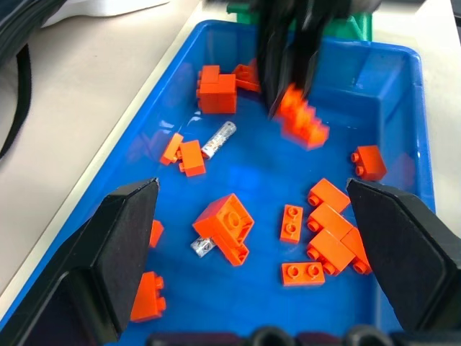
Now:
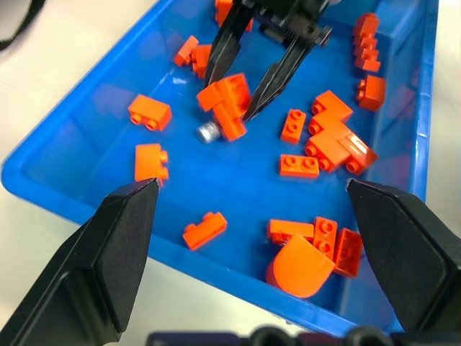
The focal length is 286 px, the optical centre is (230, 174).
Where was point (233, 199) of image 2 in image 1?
[237, 322]
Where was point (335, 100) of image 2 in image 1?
[331, 189]
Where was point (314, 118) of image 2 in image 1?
[312, 215]
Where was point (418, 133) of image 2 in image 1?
hidden
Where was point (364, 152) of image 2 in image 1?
hidden
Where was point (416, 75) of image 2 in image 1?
[412, 164]
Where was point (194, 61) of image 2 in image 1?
[181, 160]
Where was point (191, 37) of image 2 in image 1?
[175, 134]
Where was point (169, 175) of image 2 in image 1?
[167, 301]
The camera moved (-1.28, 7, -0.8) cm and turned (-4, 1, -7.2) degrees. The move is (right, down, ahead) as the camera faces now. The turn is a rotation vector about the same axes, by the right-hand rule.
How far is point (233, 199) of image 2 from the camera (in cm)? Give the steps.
Same point in image 1: (237, 322)
Lens distortion: small
With the camera's turn undone = (237, 322) rotated by (4, -1, 7.2) degrees = (215, 297)
Disparity in y = 297 - 199 = 98 px
Pixels from centre = 297 - 174 = 123 px
Depth = (focal length * move down - pixels from centre * move ahead) / disparity = (286 * 7 - 123 * (-0.8)) / 98 = (2002 - (-98.4)) / 98 = 2100.4 / 98 = 21.4 cm
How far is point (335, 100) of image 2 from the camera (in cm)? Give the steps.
Same point in image 1: (331, 189)
Lens distortion: small
With the camera's turn undone = (331, 189) rotated by (4, -1, 7.2) degrees = (324, 181)
Disparity in y = 181 - 100 = 81 px
Pixels from centre = 181 - 174 = 7 px
Depth = (focal length * move down - pixels from centre * move ahead) / disparity = (286 * 7 - 7 * (-0.8)) / 81 = (2002 - (-5.6)) / 81 = 2007.6 / 81 = 24.8 cm
